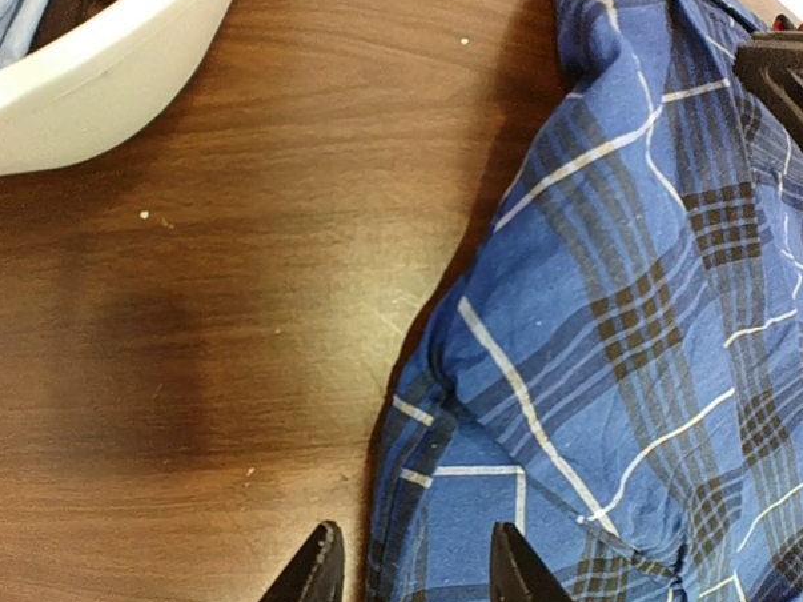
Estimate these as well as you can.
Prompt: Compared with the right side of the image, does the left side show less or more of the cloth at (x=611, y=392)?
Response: less

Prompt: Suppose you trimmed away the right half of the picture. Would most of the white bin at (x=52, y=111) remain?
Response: yes

